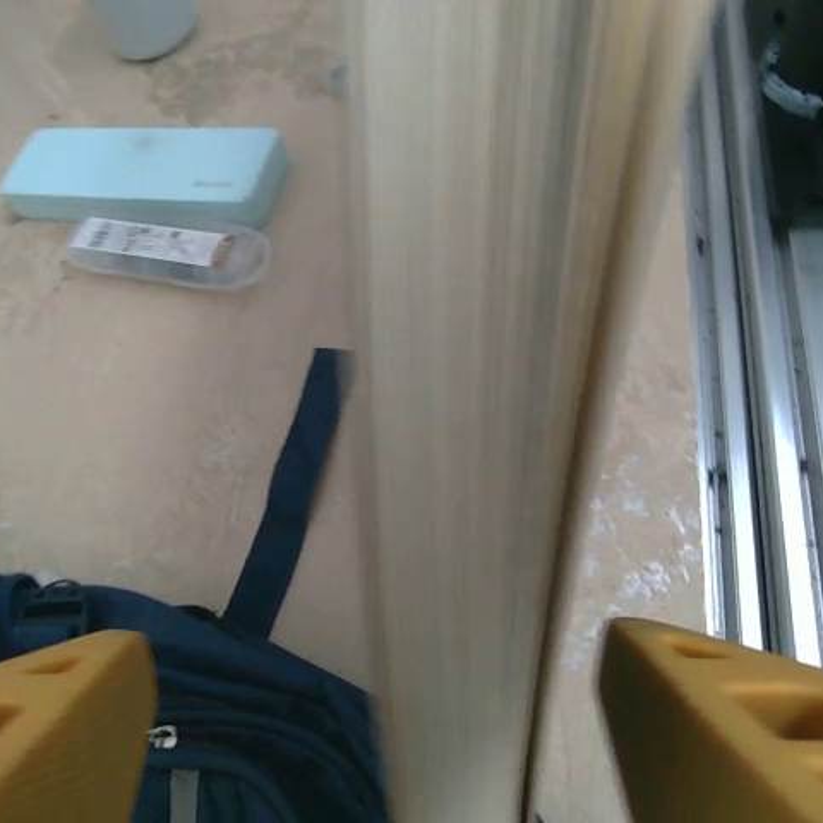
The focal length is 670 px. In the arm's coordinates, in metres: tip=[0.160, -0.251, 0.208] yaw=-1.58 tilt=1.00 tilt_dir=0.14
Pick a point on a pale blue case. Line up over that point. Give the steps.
Pale blue case: pixel (143, 175)
Spot straight below the gripper: (478, 743)
Offset right in the picture ≈ -0.184 m
Offset up in the picture ≈ 0.323 m
Picture right, in the arm's axes = (cos(yaw), sin(yaw)) = (cos(-1.58), sin(-1.58)) = (-0.009, -1.000)
Picture up, in the arm's axes = (-sin(yaw), cos(yaw)) = (1.000, -0.009)
Move = offset right * picture right + offset up * picture up = -0.184 * (-0.009, -1.000) + 0.323 * (1.000, -0.009) = (0.325, 0.181) m
Goal = tip + move = (0.160, -0.251) + (0.325, 0.181) = (0.485, -0.070) m
Length of the move = sqrt(0.325^2 + 0.181^2) = 0.372 m
Lined up before moving (within 0.02 m)? 0.372 >= 0.02, so no
